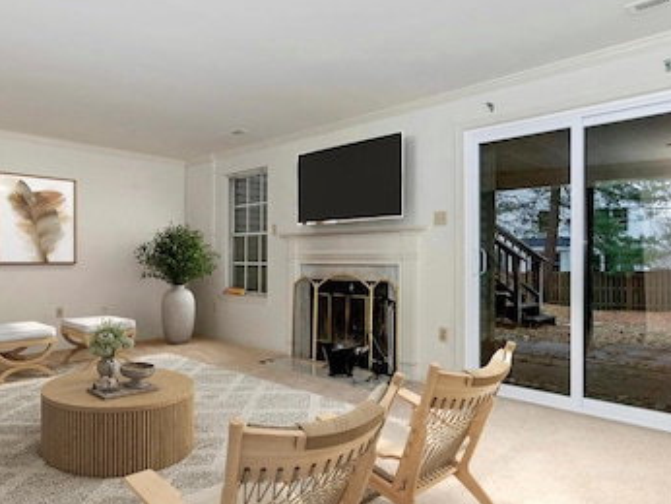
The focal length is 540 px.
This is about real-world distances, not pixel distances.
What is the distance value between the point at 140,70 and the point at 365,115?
2.24 m

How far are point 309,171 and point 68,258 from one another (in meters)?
3.18

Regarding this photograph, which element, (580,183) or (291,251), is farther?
(291,251)

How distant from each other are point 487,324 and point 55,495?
3.51 metres

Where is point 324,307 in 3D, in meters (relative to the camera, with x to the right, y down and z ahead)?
(-0.14, 0.61, 5.94)

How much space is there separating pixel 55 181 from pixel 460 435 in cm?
586

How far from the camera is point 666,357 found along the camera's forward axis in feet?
12.7

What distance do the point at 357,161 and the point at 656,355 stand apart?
3.02 metres

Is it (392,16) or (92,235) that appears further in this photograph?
(92,235)

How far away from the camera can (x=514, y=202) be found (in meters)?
4.57

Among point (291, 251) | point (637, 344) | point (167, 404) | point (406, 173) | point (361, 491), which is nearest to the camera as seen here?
point (361, 491)

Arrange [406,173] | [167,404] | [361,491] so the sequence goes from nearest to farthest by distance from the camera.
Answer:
[361,491] → [167,404] → [406,173]

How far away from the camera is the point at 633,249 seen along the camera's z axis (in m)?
3.93

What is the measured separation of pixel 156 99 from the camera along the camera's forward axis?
485 cm

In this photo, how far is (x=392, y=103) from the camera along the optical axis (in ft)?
16.8

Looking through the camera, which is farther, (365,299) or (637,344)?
(365,299)

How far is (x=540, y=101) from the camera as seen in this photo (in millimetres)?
4293

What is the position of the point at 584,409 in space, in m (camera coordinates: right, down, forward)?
(1.82, 1.17, 4.09)

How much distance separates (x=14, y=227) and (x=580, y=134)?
5.86m

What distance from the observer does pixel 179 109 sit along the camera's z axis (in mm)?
5170

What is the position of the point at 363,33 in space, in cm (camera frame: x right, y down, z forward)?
(17, -141, 353)

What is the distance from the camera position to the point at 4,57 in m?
3.75

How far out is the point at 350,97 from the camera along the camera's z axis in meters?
4.92
